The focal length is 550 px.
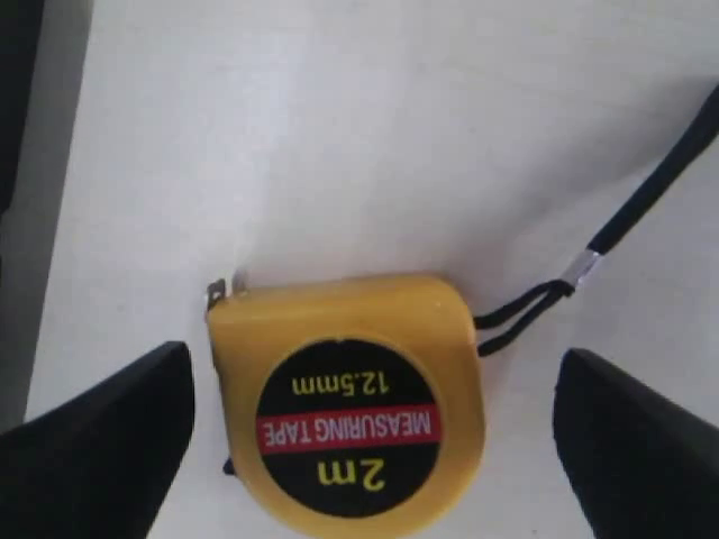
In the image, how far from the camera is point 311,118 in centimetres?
13.5

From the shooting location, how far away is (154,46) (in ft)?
0.442

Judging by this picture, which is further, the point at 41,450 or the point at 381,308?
the point at 381,308

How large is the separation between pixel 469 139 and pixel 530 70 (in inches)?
0.82

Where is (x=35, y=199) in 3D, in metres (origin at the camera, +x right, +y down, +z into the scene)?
(-0.082, -0.012, 0.142)

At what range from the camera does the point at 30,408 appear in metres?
0.150

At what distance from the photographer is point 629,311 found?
0.446ft

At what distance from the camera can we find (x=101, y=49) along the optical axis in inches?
5.35

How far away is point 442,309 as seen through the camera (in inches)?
4.76

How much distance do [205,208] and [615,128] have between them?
100 mm

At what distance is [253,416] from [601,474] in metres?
0.071

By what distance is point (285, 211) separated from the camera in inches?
5.43

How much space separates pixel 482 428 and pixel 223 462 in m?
0.071

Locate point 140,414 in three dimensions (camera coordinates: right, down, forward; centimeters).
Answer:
(-3.8, 2.9, 9.6)

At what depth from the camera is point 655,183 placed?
130 mm

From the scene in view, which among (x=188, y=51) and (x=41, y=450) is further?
(x=188, y=51)

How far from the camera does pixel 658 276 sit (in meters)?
0.134

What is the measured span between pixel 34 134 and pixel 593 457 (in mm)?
146

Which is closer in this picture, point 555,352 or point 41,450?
point 41,450

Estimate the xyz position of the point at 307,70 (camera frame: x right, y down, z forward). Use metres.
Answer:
(-0.012, -0.043, 0.133)

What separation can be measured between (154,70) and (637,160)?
117 millimetres
